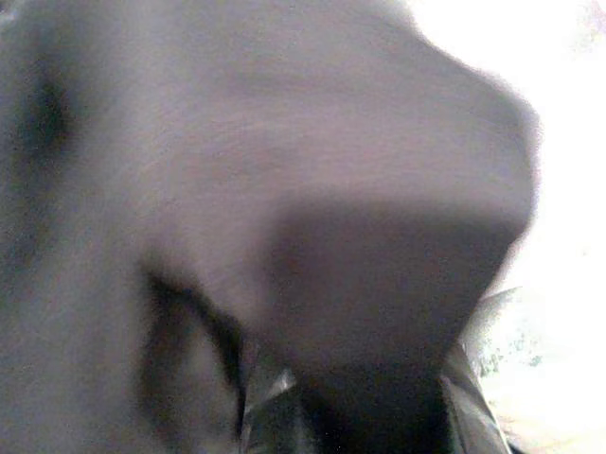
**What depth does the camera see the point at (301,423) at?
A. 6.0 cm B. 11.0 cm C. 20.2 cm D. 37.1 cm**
A

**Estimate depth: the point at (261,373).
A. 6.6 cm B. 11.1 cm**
A

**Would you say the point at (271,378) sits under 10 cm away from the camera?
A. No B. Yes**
B

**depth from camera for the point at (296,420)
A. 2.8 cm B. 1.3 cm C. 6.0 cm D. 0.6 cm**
C

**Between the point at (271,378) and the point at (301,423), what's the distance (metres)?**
0.009 m.

